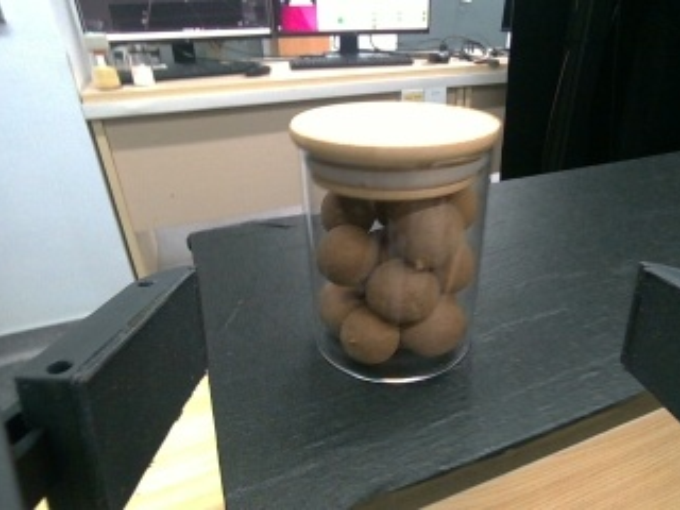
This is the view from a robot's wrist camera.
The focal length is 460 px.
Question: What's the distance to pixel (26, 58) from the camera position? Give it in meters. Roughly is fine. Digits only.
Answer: 1.18

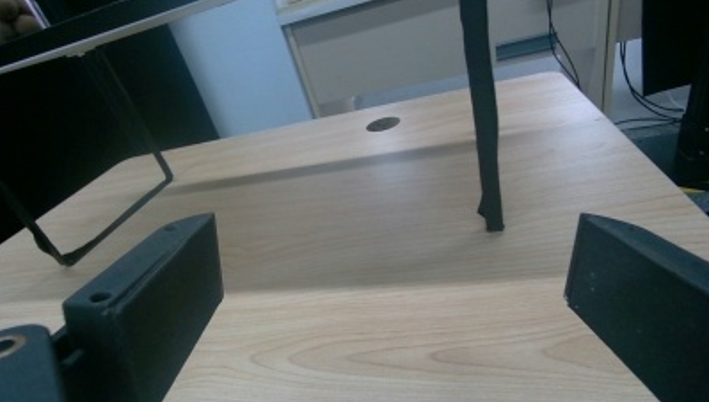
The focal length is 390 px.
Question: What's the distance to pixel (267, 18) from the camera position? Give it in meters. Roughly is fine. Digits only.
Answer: 1.62

